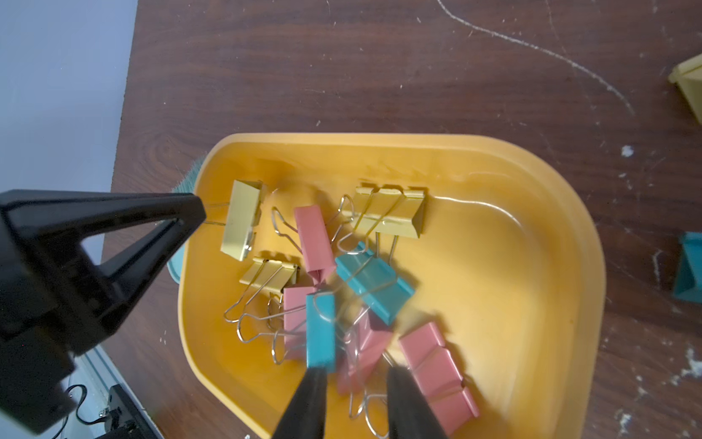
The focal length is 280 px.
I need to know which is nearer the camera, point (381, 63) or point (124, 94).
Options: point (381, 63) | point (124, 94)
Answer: point (381, 63)
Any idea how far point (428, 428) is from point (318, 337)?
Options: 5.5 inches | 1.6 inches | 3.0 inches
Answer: 5.5 inches
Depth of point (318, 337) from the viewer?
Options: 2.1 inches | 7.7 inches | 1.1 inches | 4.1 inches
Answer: 7.7 inches
